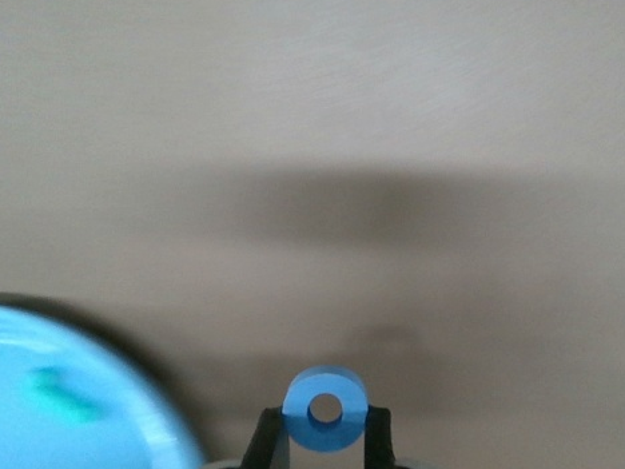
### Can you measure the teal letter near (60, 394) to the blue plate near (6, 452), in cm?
Approximately 4.5 centimetres.

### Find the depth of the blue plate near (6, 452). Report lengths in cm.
Approximately 25.0 centimetres.

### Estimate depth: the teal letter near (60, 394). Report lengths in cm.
Approximately 23.7 centimetres.

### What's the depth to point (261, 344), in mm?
Approximately 230 millimetres.

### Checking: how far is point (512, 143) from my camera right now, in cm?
Approximately 20.0 centimetres.

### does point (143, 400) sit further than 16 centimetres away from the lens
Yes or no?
Yes.

